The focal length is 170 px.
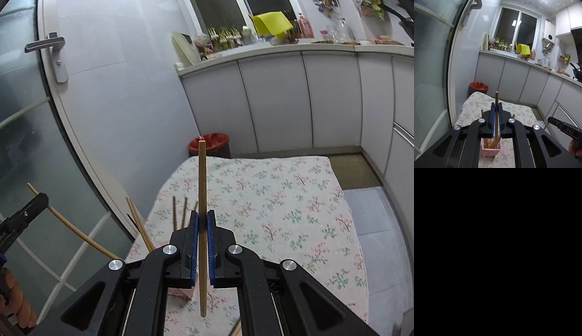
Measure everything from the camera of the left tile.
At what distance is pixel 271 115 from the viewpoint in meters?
1.020

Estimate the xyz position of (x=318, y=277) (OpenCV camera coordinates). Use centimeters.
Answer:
(22.5, 21.6, 24.3)

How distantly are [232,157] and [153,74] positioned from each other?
0.779 metres

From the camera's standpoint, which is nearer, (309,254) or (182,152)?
(309,254)

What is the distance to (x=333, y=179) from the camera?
0.449 meters

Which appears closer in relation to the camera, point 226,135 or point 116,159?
point 116,159

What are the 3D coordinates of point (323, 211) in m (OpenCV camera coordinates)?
(0.308, 0.111, 0.376)

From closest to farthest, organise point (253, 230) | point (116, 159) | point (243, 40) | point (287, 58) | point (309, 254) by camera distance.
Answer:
point (309, 254), point (253, 230), point (116, 159), point (287, 58), point (243, 40)

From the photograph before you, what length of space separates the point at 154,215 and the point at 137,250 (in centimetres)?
13.4

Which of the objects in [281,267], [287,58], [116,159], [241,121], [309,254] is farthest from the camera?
[241,121]

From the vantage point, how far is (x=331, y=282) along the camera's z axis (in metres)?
0.216

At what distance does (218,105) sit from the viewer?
3.624ft

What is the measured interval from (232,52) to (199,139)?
3.000 feet

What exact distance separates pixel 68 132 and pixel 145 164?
0.446 m

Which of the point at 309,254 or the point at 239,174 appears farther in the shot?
the point at 239,174

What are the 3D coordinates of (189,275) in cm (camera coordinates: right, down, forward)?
(-0.7, 4.6, 6.4)

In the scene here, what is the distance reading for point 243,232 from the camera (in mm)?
417

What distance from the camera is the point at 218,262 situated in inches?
2.83

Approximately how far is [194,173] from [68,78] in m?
0.563

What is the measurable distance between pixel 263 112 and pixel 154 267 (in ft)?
3.656

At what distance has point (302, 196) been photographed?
443 mm

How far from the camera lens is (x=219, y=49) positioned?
135.2 cm

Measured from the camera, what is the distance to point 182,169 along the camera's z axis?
0.713m
